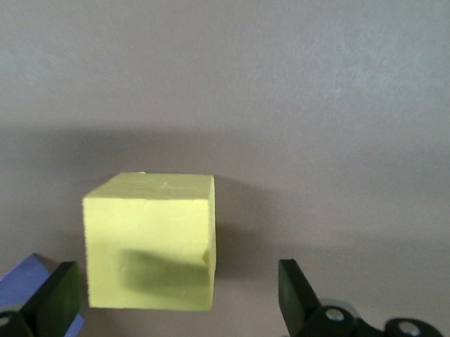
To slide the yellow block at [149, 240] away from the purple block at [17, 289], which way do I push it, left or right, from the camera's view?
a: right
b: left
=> a
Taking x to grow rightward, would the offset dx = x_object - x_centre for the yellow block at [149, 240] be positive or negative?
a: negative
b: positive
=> a
